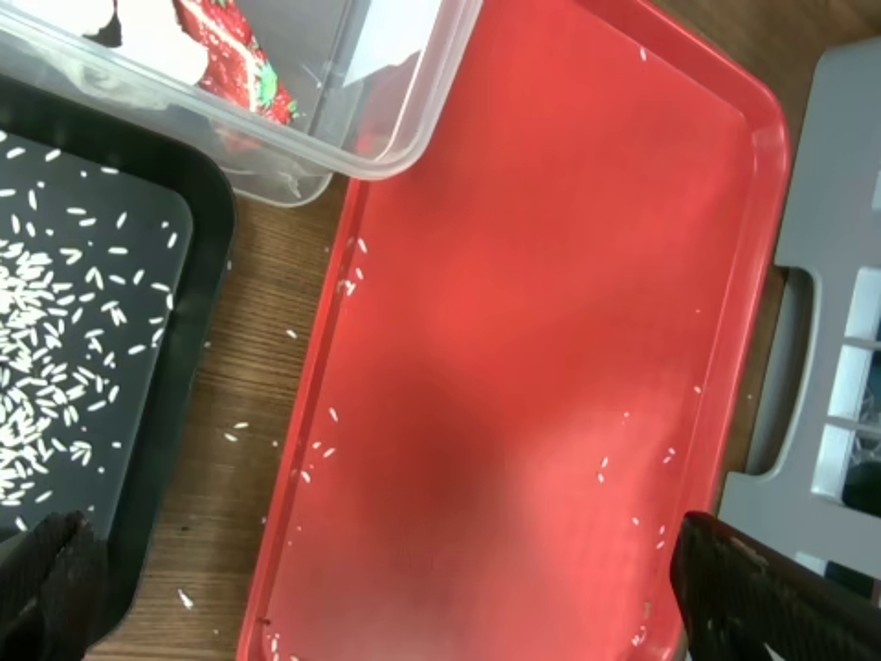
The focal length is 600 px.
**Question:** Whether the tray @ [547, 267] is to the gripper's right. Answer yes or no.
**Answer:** yes

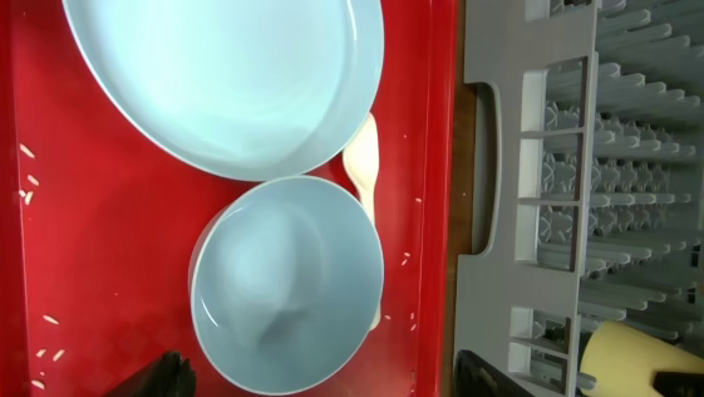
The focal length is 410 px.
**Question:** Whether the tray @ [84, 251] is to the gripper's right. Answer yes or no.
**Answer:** no

